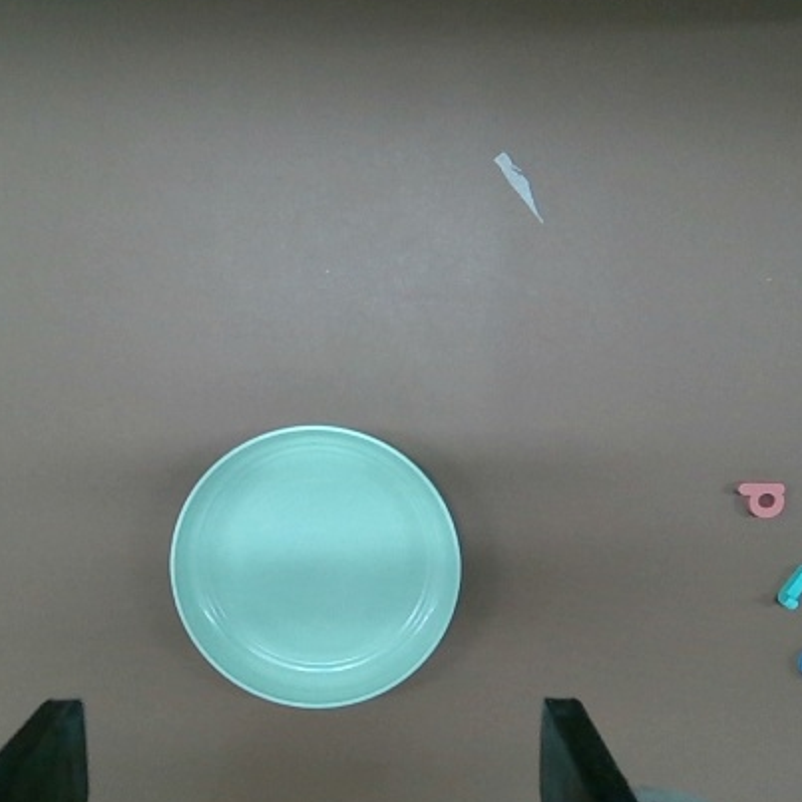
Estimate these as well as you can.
Is the green plate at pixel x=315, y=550 to the gripper's left or to its right?
Left
Moving forward 18cm along where it's aimed, does the hand stay short of the green plate? Write 1 for yes and 0 for no.
1
